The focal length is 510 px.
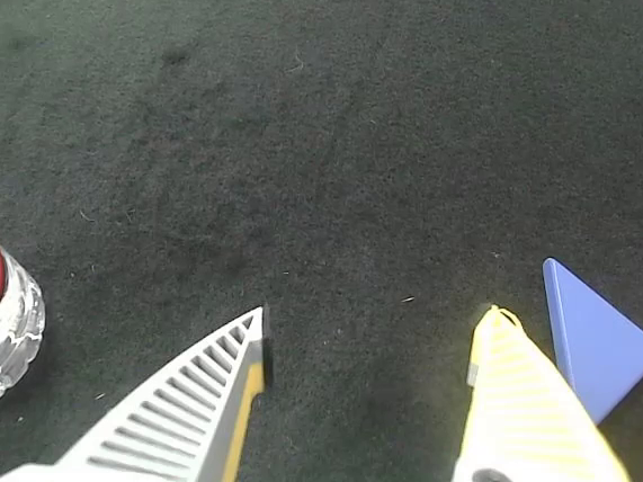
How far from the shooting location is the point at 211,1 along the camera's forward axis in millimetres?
298

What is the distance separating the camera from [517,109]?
0.25 metres

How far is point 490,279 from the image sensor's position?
197 mm

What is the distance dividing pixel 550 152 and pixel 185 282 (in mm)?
169

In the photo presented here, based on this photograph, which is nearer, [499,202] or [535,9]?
[499,202]

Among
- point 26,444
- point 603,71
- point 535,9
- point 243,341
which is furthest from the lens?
point 535,9

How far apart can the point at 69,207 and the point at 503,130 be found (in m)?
0.20

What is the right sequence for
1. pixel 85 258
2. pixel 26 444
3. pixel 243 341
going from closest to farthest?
pixel 243 341 < pixel 26 444 < pixel 85 258

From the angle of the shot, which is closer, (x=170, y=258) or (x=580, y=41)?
(x=170, y=258)

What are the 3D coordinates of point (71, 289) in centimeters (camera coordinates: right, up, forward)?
(-9.6, -1.9, 19.4)

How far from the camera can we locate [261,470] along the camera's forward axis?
160 mm

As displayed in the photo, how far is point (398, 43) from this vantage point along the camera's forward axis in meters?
0.28

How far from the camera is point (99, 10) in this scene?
0.29 m

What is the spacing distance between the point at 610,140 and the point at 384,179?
4.16 inches

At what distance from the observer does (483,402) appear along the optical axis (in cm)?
10.1

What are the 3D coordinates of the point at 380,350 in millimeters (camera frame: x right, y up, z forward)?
(21, -39, 181)

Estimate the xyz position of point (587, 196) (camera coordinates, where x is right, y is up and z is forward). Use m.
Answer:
(0.112, 0.019, 0.218)

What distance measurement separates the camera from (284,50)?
0.896 ft

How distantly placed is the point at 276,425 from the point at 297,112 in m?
0.15

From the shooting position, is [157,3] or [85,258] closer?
[85,258]

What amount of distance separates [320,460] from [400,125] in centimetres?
15.2

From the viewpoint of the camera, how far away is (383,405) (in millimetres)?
171

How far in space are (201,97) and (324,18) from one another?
0.293 feet
